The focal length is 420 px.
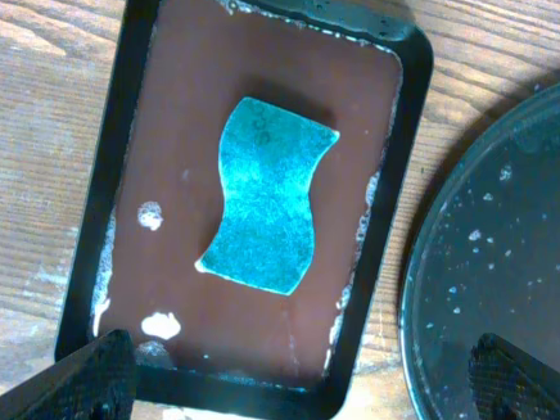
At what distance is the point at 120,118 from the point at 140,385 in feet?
0.584

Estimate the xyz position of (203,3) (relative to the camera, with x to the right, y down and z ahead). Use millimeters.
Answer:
(-50, -136, 275)

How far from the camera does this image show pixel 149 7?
26.6 centimetres

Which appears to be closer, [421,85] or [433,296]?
[421,85]

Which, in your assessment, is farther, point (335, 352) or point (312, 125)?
point (335, 352)

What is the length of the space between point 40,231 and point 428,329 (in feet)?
0.929

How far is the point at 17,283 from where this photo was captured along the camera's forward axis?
0.293m

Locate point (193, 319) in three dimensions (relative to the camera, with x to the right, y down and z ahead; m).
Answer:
(-0.061, 0.077, 0.299)

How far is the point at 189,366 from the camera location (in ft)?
0.992

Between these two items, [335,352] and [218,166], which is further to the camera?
[335,352]

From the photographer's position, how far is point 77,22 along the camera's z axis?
277 mm

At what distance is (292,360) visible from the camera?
0.307m

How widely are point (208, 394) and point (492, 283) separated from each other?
0.224 m

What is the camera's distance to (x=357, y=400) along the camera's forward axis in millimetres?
320

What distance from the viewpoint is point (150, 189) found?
287 millimetres

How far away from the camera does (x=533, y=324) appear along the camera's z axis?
12.38 inches

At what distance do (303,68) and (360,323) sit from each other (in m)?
0.179

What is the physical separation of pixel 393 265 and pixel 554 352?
0.499 ft

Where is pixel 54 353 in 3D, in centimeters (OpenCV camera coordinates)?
(-13.8, 8.8, 26.2)

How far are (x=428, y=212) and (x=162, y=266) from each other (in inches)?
7.51

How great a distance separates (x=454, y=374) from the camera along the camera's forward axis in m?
0.314
